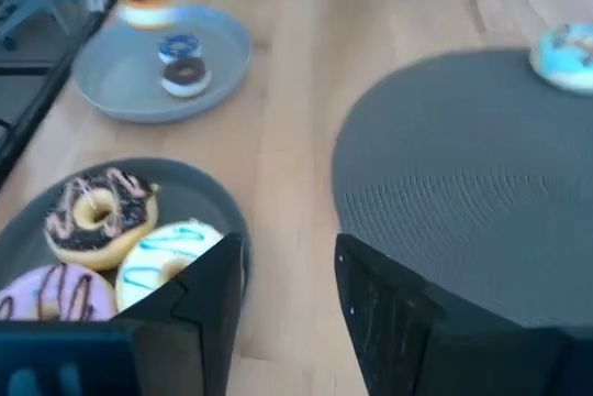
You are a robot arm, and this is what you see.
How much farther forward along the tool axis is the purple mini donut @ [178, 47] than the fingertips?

32.2 cm

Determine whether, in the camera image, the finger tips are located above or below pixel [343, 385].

above

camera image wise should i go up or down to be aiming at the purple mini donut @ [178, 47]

up

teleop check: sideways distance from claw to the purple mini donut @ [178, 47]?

left: 9.6 cm

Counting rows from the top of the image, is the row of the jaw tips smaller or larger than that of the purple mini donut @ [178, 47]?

larger

